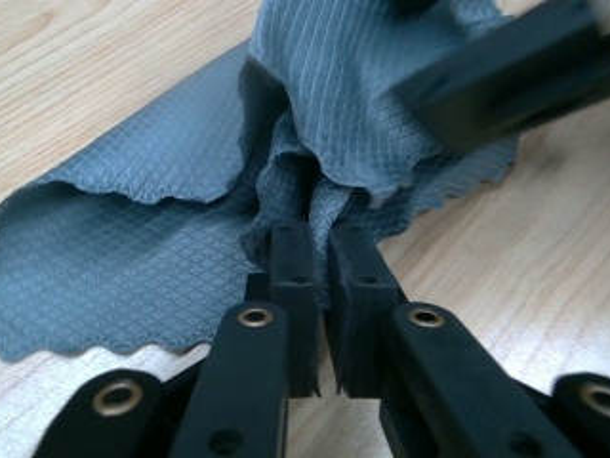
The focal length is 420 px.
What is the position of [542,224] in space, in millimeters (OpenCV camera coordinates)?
(72, -1, 131)

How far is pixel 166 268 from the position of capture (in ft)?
0.316

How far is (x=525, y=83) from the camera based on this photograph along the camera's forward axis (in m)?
0.081

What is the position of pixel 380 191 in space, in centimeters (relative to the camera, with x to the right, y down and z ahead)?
(1.7, -0.8, 9.5)

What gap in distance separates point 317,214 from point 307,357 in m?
0.033

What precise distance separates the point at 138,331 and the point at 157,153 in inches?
1.71

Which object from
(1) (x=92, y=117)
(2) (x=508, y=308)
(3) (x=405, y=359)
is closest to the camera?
(3) (x=405, y=359)

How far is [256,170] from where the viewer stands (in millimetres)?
107

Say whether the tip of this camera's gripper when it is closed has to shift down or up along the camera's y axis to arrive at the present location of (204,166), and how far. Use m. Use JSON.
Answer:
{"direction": "up", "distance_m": 0.023}

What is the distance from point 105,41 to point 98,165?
0.296ft

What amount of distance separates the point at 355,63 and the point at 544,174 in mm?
76

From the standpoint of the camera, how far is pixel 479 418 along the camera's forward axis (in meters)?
0.050

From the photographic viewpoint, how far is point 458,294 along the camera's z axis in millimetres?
117

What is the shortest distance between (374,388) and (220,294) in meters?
0.039

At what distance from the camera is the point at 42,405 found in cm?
9.3

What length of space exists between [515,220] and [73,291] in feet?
0.411

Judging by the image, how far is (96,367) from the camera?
9.3cm

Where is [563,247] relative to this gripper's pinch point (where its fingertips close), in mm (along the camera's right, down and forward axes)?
(75, -2, 13)

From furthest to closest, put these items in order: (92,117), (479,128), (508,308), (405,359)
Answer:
(92,117) > (508,308) > (479,128) > (405,359)

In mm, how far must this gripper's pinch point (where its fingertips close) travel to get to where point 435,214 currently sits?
42

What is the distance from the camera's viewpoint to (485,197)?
13.4 cm

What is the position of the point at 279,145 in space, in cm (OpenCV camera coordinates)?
(-0.6, -1.9, 9.3)

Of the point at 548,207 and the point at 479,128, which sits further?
the point at 548,207

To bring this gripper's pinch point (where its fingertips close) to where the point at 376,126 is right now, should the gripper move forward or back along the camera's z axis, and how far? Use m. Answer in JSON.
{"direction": "back", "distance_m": 0.017}

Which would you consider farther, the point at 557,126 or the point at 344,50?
the point at 557,126

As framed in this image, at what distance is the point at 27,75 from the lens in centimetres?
14.6

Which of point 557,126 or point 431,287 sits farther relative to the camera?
point 557,126
